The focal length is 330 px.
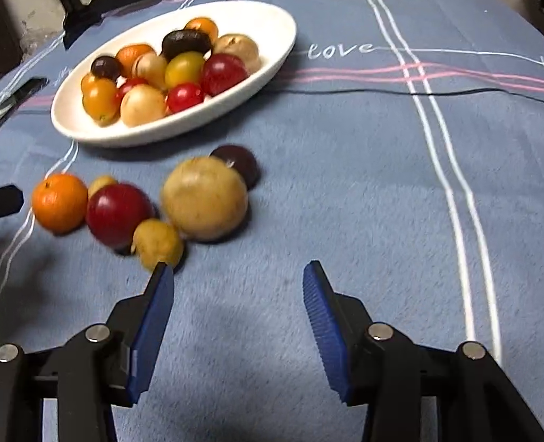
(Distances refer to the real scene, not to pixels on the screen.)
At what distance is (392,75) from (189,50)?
171 mm

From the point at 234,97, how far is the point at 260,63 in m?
0.076

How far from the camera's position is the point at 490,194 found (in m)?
0.164

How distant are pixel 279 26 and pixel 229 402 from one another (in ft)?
1.011

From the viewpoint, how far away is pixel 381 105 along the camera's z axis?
220 millimetres

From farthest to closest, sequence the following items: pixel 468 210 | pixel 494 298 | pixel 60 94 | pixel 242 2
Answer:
pixel 242 2 > pixel 60 94 > pixel 468 210 > pixel 494 298

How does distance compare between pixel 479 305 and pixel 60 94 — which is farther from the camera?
pixel 60 94

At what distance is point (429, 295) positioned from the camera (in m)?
0.141

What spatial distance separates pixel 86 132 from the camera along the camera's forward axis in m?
0.255

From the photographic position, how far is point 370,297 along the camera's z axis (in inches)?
5.80

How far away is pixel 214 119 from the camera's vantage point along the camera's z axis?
0.794ft

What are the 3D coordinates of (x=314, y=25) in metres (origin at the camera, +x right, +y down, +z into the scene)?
(0.051, -0.213, 0.314)

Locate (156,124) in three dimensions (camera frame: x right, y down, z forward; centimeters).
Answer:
(-7.7, -6.3, 20.1)

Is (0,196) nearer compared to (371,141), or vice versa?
(0,196)

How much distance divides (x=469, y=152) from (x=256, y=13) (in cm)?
26.5

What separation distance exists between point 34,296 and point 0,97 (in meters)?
0.461

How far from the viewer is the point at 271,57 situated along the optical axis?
0.266 meters

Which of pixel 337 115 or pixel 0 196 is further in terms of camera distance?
pixel 337 115

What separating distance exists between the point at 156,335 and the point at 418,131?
0.199 meters

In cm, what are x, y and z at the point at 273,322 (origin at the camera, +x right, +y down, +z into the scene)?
(0.1, 4.8, 14.9)

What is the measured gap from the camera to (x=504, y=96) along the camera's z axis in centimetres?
19.8

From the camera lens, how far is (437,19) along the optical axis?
0.283 metres

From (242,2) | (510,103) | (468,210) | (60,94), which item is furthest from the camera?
(242,2)
